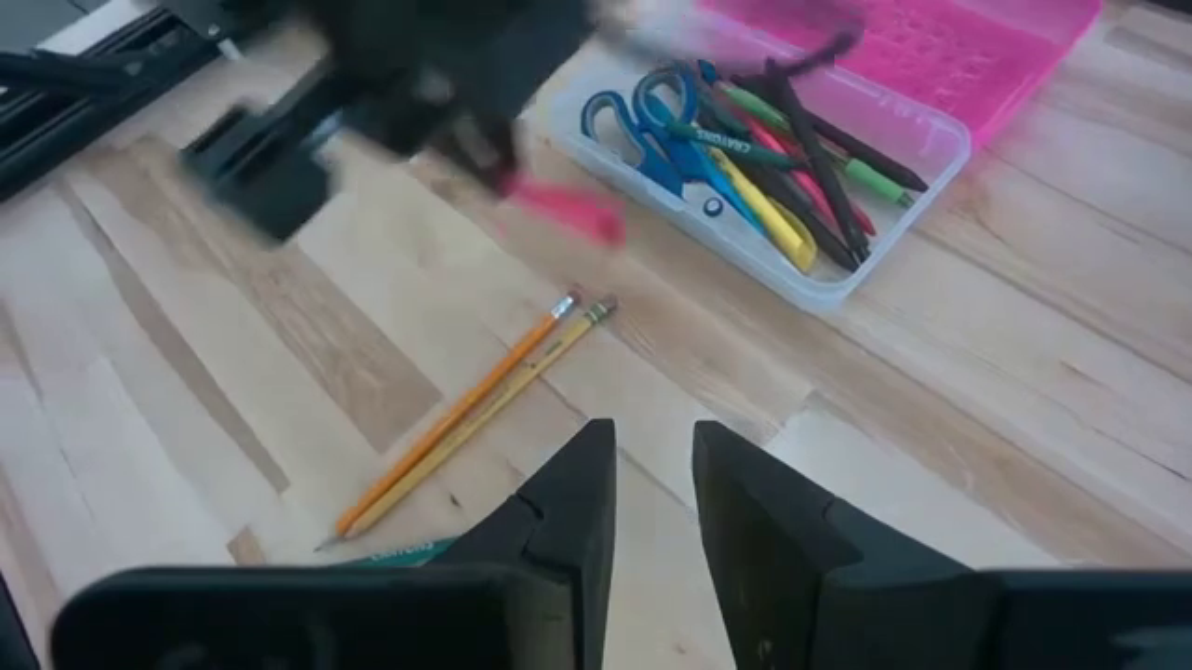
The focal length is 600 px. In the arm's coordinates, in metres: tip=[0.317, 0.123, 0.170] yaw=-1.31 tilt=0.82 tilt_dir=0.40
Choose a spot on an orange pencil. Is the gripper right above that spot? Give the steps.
Orange pencil: at (565, 306)
Where the gripper would land: (675, 555)
Error right in the picture ≈ -0.057 m
Error up in the picture ≈ 0.137 m
Picture right, in the arm's axes = (cos(yaw), sin(yaw)) = (cos(-1.31), sin(-1.31)) = (0.258, -0.966)
Picture up, in the arm's axes = (-sin(yaw), cos(yaw)) = (0.966, 0.258)
Move = error right × picture right + error up × picture up = -0.057 × (0.258, -0.966) + 0.137 × (0.966, 0.258) = (0.118, 0.090) m
Goal = tip + move = (0.317, 0.123) + (0.118, 0.090) = (0.435, 0.213) m
Length of the move = √(0.118² + 0.090²) = 0.148 m
Lined up (within 0.02 m)? 0.148 ≥ 0.02, so no
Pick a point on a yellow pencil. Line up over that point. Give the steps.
Yellow pencil: at (606, 306)
Where the gripper would land: (675, 555)
Error right in the picture ≈ -0.034 m
Error up in the picture ≈ 0.136 m
Picture right, in the arm's axes = (cos(yaw), sin(yaw)) = (cos(-1.31), sin(-1.31)) = (0.258, -0.966)
Picture up, in the arm's axes = (-sin(yaw), cos(yaw)) = (0.966, 0.258)
Move = error right × picture right + error up × picture up = -0.034 × (0.258, -0.966) + 0.136 × (0.966, 0.258) = (0.123, 0.068) m
Goal = tip + move = (0.317, 0.123) + (0.123, 0.068) = (0.440, 0.191) m
Length of the move = √(0.123² + 0.068²) = 0.141 m
Lined up to begin with (within 0.02 m)? 0.141 ≥ 0.02, so no
